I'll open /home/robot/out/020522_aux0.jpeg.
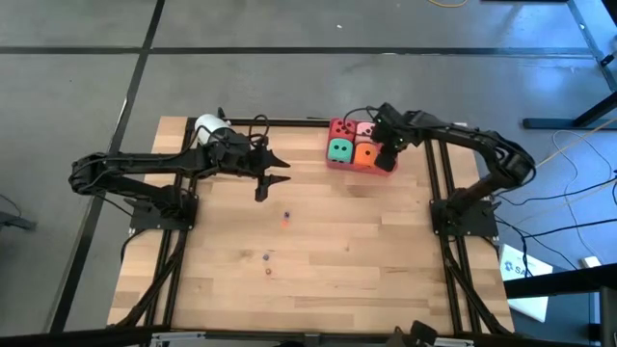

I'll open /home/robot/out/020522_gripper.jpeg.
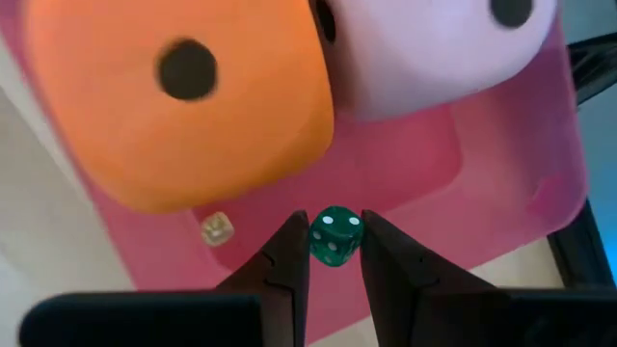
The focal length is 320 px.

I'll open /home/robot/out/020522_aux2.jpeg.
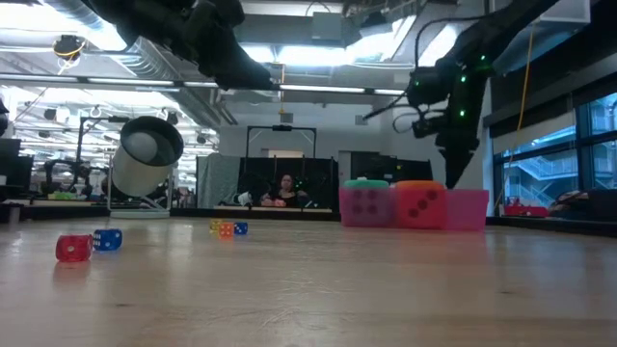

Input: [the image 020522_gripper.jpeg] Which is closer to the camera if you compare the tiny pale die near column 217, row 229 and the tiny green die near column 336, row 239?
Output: The tiny green die
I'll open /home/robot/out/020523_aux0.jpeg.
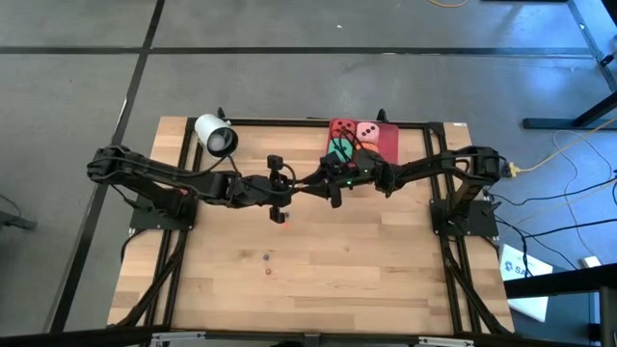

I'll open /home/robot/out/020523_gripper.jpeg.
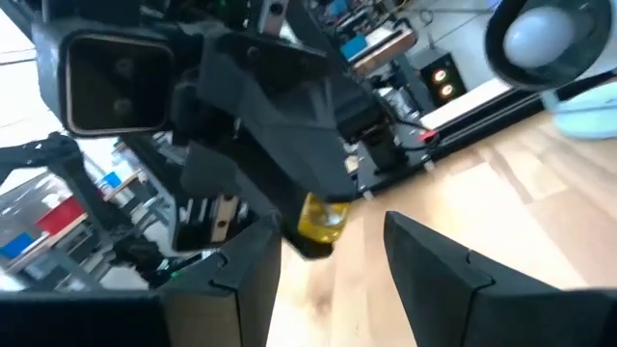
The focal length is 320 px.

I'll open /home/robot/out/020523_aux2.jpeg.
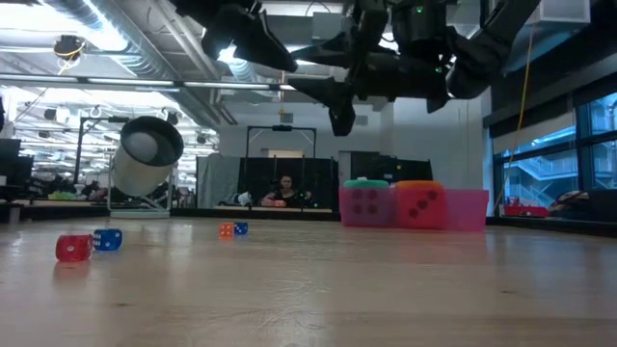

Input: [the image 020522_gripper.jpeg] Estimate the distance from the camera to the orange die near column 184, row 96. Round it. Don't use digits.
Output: Eight centimetres
